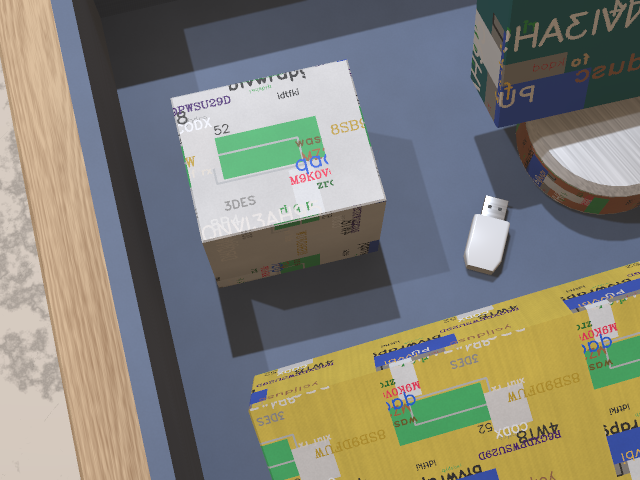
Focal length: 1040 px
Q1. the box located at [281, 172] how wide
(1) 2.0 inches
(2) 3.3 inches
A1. 2

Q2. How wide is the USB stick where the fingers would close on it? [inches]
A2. 0.7 inches.

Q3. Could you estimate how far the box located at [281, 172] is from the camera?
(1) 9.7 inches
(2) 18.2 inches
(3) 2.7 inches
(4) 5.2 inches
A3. 2

